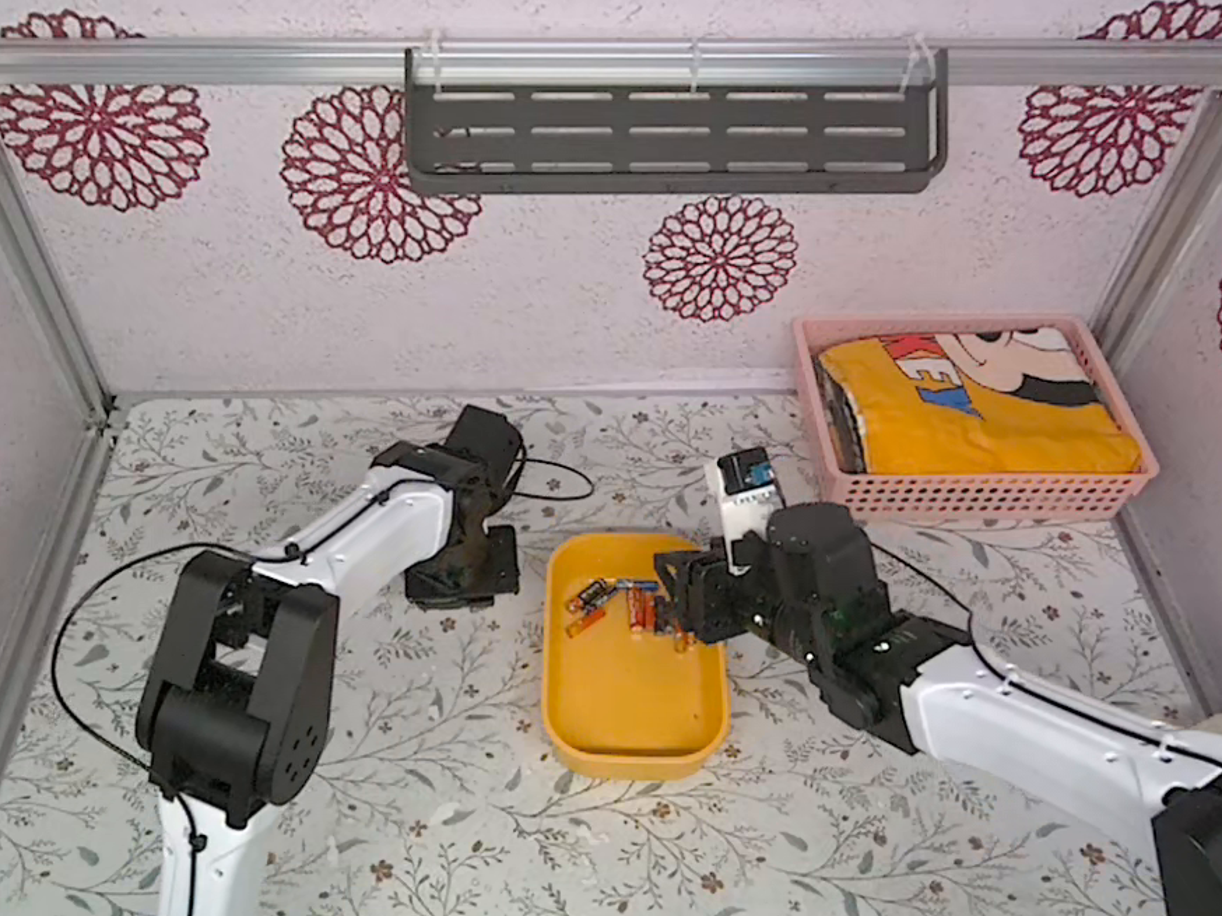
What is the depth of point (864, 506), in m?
1.10
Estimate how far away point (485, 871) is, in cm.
88.7
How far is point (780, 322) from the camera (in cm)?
122.2
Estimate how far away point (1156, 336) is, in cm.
115.6
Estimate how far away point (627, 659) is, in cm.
102.1
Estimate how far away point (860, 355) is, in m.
1.18
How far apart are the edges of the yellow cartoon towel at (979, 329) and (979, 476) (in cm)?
21.5
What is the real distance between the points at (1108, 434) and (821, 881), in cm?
58.2
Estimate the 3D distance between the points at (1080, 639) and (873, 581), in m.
0.47
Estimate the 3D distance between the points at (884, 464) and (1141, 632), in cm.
29.8
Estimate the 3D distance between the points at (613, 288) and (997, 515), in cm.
48.6
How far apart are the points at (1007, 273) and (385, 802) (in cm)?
88.1
